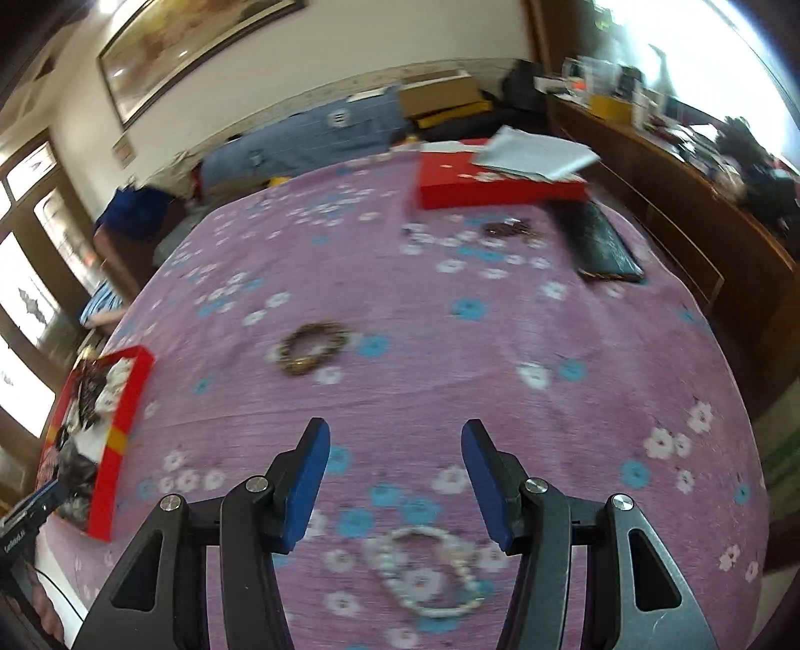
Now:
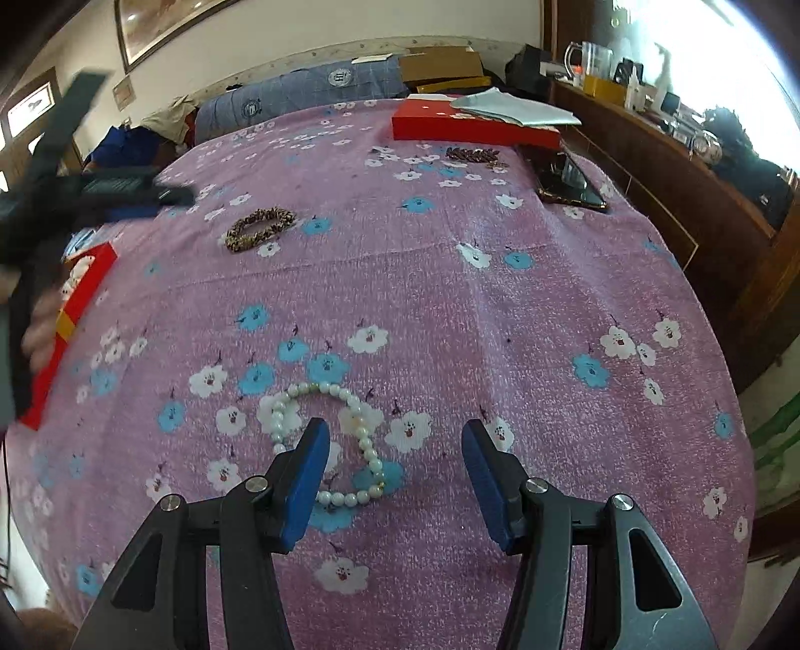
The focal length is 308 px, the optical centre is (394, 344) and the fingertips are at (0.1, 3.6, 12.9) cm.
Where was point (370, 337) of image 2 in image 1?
[453, 478]
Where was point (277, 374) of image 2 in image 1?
[374, 519]
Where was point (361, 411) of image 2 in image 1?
[456, 546]
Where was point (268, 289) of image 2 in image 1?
[343, 426]
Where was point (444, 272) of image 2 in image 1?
[511, 402]
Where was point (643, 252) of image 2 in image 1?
[680, 326]
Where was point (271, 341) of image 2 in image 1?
[362, 486]
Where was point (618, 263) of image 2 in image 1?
[658, 348]
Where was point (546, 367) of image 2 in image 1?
[599, 482]
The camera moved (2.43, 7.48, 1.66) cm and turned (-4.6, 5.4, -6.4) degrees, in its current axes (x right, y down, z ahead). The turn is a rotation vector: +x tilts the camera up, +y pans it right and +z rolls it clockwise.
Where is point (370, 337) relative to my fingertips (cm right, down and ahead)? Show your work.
Same point in image 1: (453, 478)
Lens distortion: too large to triangulate
Estimated depth: about 16.7 cm
Right of the camera = (x - centre x) * depth / focal length = (370 - 394) * 16.7 / 308 = -1.3 cm
Down from the camera = (y - centre y) * depth / focal length = (337 - 344) * 16.7 / 308 = -0.4 cm
From the fingertips = (right, down, depth) - fingertips = (-1.3, -0.4, 16.7) - (0.1, 3.6, 12.9) = (-1.4, -4.0, 3.8) cm
Between the fingers? no
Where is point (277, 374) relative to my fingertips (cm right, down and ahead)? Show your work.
Same point in image 1: (374, 519)
Lens distortion: too large to triangulate
Estimated depth: about 15.8 cm
Right of the camera: about -6.4 cm
Down from the camera: about 1.6 cm
From the fingertips = (right, down, depth) - fingertips = (-6.4, 1.6, 15.8) - (0.1, 3.6, 12.9) = (-6.5, -2.0, 2.9) cm
Between the fingers? no
